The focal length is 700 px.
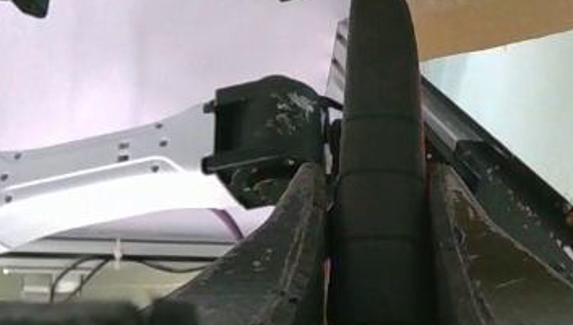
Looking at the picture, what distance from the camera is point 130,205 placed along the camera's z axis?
1.695 ft

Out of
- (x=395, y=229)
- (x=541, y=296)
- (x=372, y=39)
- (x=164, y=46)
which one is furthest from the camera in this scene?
(x=164, y=46)

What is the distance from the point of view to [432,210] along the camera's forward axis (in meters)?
0.12

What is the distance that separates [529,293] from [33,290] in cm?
83.1

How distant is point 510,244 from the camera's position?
0.319ft

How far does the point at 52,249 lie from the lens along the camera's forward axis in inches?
32.64

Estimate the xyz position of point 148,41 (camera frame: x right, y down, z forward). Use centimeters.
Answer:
(-14.8, -13.3, 78.1)

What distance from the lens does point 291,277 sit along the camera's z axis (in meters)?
0.09

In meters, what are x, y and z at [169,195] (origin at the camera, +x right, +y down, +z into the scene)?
(-0.079, 0.022, 0.504)

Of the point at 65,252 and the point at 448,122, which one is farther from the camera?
the point at 65,252

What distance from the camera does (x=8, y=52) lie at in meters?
0.76

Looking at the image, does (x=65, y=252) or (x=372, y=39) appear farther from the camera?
(x=65, y=252)

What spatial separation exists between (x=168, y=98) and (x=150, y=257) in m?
0.19

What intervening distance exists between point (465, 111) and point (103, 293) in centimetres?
55.2

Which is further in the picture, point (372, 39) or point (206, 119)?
point (206, 119)

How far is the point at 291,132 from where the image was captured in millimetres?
473

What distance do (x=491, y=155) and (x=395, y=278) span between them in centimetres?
33.7

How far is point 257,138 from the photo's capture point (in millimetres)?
473

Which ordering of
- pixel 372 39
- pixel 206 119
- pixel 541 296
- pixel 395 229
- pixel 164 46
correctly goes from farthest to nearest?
pixel 164 46 → pixel 206 119 → pixel 372 39 → pixel 395 229 → pixel 541 296

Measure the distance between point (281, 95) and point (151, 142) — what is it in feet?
0.31

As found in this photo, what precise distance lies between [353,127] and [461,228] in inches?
1.64

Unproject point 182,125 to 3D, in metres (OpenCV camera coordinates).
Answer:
(-0.070, -0.026, 0.499)

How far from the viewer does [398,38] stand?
0.16 metres
